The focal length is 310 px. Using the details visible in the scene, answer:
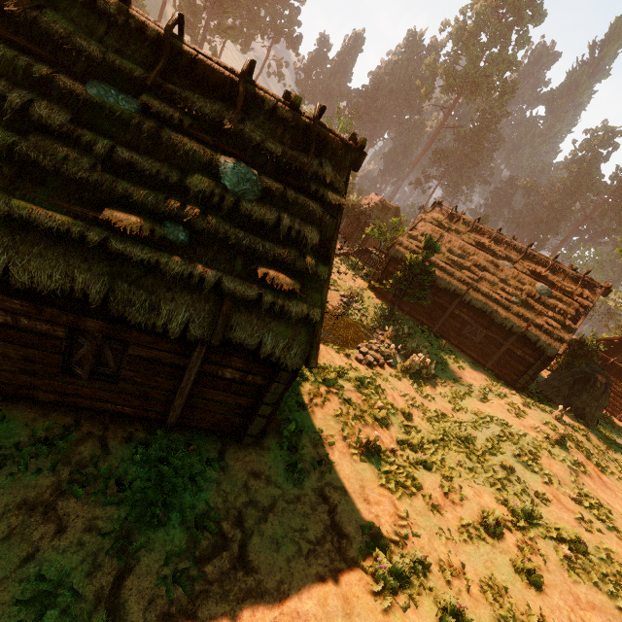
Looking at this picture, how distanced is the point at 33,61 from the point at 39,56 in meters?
0.36

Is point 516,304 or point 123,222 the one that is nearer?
point 123,222

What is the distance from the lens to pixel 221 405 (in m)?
7.74

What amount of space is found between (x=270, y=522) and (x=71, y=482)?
397cm

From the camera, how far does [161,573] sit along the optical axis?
5285 mm

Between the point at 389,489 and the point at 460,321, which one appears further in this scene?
the point at 460,321

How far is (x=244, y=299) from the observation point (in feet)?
21.4

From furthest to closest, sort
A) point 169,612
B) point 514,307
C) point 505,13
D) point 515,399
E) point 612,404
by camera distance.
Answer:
1. point 505,13
2. point 612,404
3. point 514,307
4. point 515,399
5. point 169,612

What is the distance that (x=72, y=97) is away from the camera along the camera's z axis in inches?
230

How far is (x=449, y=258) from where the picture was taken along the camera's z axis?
22.1 meters

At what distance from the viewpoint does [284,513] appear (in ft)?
23.1

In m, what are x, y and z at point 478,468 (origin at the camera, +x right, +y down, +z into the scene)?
(5.78, 5.44, 10.72)

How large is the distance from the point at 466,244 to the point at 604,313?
51982 millimetres

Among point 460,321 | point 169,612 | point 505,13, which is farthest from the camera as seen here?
point 505,13

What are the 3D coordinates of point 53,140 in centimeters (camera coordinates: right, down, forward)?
(-458, -304, 555)

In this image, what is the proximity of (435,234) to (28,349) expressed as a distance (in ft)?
77.5

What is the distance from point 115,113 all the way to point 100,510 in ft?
24.6

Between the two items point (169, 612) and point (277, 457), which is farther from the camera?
point (277, 457)

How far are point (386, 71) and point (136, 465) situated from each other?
98186 millimetres

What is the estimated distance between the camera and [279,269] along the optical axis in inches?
273

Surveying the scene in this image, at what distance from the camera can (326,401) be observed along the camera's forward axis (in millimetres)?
10859

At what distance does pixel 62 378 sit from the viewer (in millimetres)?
6598

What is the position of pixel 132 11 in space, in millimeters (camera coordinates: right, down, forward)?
(-3768, -6334, 6570)
